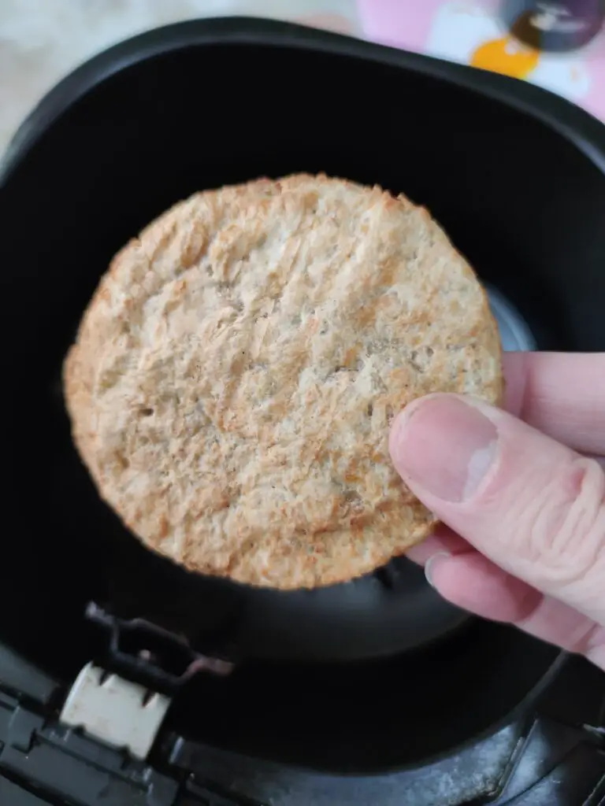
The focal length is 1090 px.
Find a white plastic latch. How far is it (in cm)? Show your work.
Pixel: (114, 710)
Opposite edges: (69, 691), (158, 730)
Size in the image = sqrt((158 - 69)^2 + (730 - 691)^2) = 97 px
Physical size: about 2.1 cm
Depth = focal length * physical size / size in the image = 1090 * 2.1 / 97 = 23.6 cm
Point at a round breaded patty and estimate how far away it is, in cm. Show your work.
Pixel: (273, 375)
Opposite edges: (138, 536), (418, 207)
Size in the image = sqrt((418 - 138)^2 + (536 - 207)^2) = 432 px
Physical size: about 9.1 cm
Depth = focal length * physical size / size in the image = 1090 * 9.1 / 432 = 23.0 cm
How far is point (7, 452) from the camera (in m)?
0.291
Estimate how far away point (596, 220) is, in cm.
28.2
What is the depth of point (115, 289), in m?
0.235
